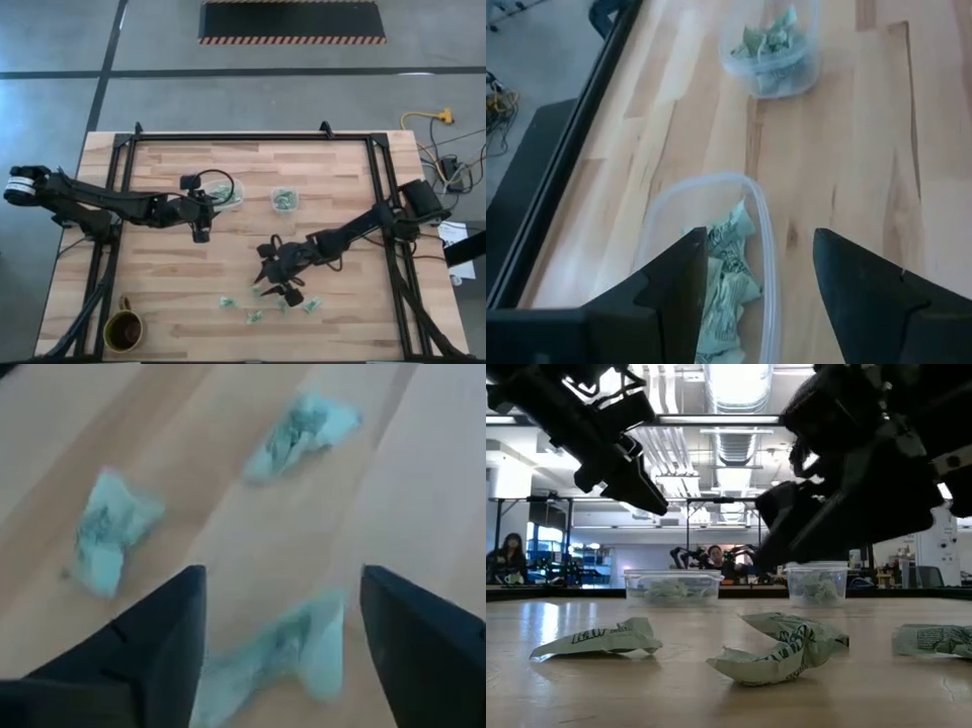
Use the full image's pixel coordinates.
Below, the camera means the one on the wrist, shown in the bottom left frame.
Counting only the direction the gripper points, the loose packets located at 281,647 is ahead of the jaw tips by 14mm.
